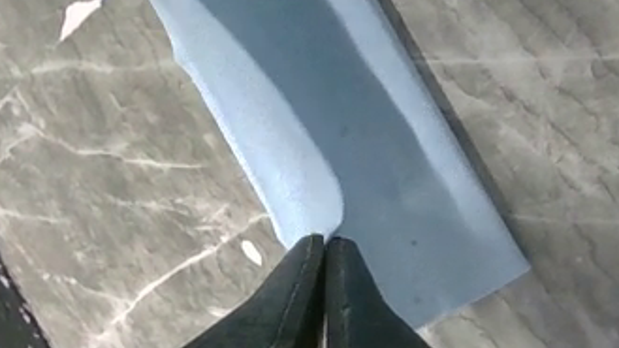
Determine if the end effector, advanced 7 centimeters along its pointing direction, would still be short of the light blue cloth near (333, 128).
No
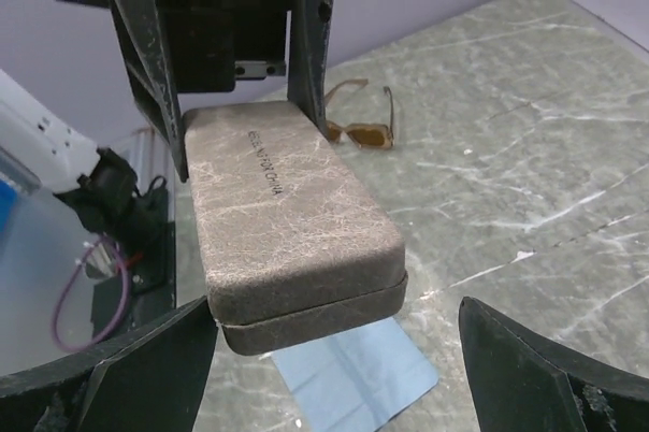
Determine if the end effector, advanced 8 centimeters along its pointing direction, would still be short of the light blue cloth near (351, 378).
Yes
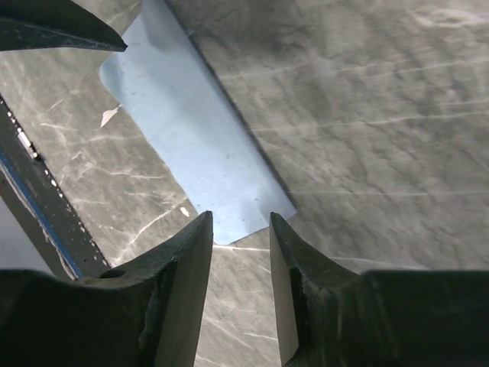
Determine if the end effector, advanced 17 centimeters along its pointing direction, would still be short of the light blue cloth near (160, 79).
No
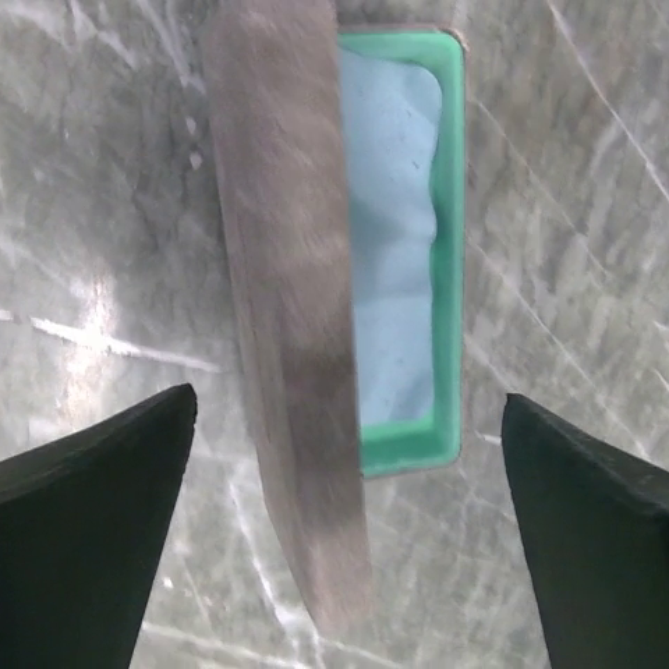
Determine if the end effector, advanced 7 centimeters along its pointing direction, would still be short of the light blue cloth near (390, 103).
Yes
